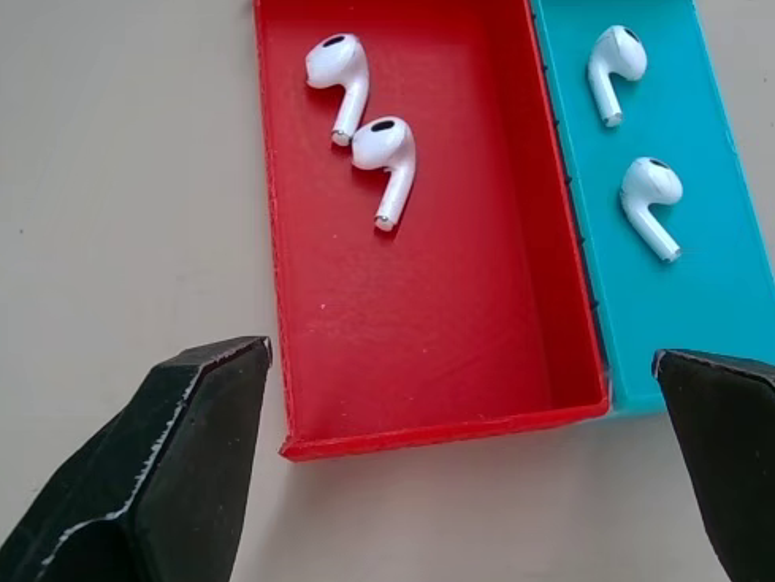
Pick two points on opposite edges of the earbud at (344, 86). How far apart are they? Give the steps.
Physical span: about 2.4 cm
Opposite edges: (325, 41), (359, 121)
Apparent span = sqrt((359 - 325)^2 + (121 - 41)^2) = 87 px
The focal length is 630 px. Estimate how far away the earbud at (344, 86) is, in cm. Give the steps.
Depth = focal length * physical span / apparent span = 630 * 2.4 / 87 = 17.4 cm
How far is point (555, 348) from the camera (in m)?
0.17
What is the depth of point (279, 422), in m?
0.16
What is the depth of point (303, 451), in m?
0.13
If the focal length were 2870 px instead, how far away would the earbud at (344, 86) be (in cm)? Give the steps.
Depth = focal length * physical span / apparent span = 2870 * 2.4 / 87 = 79.2 cm
